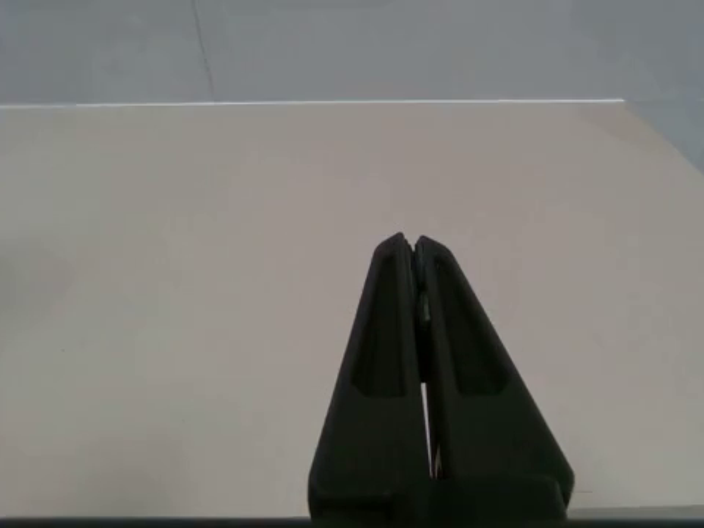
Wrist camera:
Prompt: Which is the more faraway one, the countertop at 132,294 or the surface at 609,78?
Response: The surface at 609,78.

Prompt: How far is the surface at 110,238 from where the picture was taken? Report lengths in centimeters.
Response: Approx. 44.5 centimeters.

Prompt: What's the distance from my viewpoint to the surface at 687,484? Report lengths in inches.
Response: Approx. 11.1 inches.

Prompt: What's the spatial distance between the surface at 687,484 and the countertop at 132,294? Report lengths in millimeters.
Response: Approx. 419 millimeters.

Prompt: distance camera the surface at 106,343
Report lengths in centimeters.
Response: Approx. 36.4 centimeters.

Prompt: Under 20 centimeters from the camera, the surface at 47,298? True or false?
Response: False.

